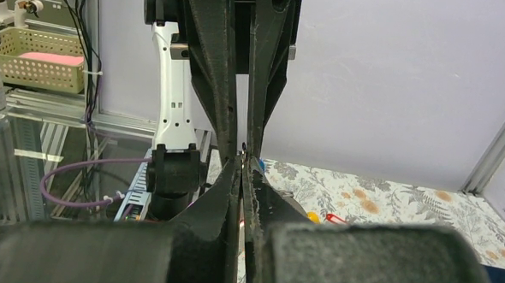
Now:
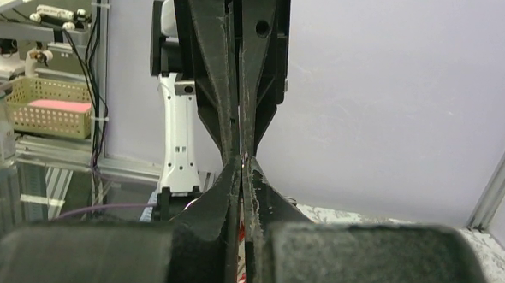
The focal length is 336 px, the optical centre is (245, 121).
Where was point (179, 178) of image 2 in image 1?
[175, 135]
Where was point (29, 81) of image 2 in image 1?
[18, 32]
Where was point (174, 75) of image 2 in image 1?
[170, 27]
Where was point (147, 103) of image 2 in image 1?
[142, 58]
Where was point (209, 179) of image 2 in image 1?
[206, 138]
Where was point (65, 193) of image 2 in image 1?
[61, 149]
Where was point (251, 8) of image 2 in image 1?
moved
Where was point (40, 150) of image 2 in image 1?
[32, 104]
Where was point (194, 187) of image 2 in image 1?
[191, 145]
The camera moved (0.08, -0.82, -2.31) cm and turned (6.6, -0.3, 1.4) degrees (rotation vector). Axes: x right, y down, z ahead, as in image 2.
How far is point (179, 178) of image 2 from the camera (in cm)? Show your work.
In image 1: (175, 135)
Lens distortion: small
Without the rotation = (175, 135) rotated by (-6.6, 0.3, -1.4) degrees = (177, 176)
Disparity in x = 177 − 179 = -2 px, too small to triangulate
Depth ≈ 51.8 cm
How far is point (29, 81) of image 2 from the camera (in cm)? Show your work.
In image 1: (18, 32)
Lens distortion: small
Without the rotation = (18, 32) rotated by (-6.6, 0.3, -1.4) degrees = (24, 78)
Disparity in x = 24 − 29 = -5 px, too small to triangulate
Depth ≈ 105.3 cm
